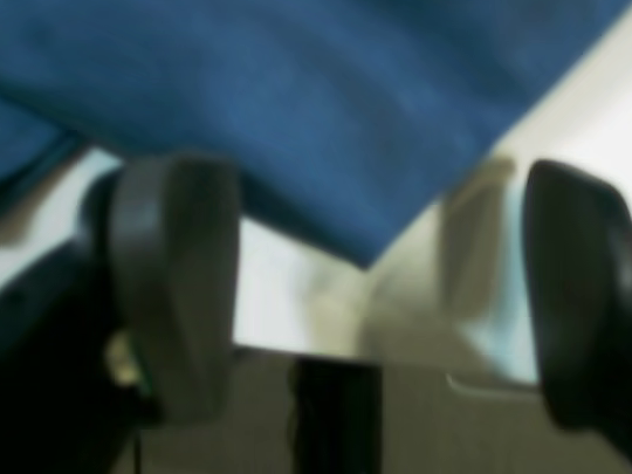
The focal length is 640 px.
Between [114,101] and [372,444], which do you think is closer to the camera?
[114,101]

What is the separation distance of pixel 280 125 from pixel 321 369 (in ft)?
2.609

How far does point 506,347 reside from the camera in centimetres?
13.3

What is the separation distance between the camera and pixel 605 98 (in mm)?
123

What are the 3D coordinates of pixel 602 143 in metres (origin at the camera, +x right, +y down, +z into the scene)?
(0.057, -0.019, 0.124)

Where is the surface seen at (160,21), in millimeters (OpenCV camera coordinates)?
(-31, -44, 137)

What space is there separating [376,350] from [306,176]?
4.3cm

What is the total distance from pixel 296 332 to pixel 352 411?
78.6cm

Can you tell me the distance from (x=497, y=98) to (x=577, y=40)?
0.017 metres

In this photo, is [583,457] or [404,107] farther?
[583,457]

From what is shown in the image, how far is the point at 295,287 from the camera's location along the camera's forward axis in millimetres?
146

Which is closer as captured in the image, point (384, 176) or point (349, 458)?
point (384, 176)

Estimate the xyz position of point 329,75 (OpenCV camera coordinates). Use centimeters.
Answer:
(0.3, -3.2, 12.7)

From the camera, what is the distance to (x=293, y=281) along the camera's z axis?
147 mm

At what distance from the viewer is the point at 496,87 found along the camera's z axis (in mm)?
117

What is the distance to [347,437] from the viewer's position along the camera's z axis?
90.0cm

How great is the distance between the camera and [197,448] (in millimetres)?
1031

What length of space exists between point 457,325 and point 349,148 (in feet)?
0.148

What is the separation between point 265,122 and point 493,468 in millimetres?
865

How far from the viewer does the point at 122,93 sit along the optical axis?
14.0cm

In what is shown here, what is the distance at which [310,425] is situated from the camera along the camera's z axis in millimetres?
918
